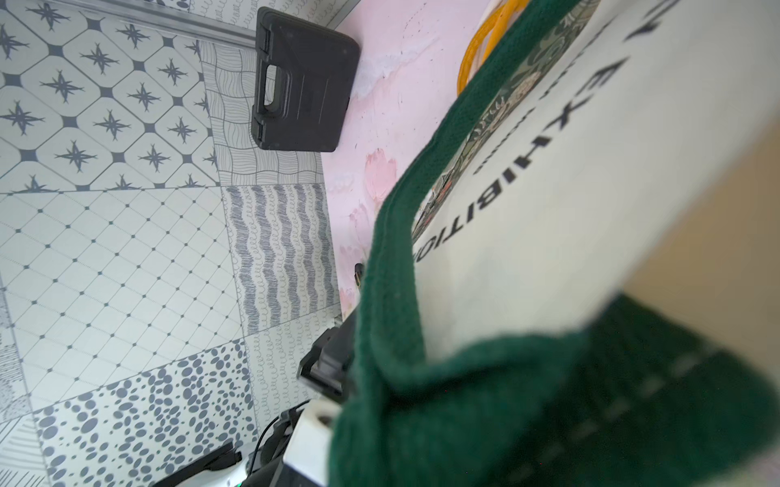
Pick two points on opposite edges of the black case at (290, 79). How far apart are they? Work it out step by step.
Physical size ≈ 19.0 cm
Edges: (256, 77), (352, 83)
Apparent size = √((352 − 256)² + (83 − 77)²) = 96 px
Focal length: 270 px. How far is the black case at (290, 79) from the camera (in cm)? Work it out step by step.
Depth = focal length × physical size ÷ apparent size = 270 × 19.0 ÷ 96 = 53.4 cm
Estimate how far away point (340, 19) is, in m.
0.62
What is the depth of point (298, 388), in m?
0.79
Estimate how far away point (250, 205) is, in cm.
69.2
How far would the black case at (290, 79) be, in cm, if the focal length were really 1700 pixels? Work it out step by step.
Depth = focal length × physical size ÷ apparent size = 1700 × 19.0 ÷ 96 = 336.5 cm
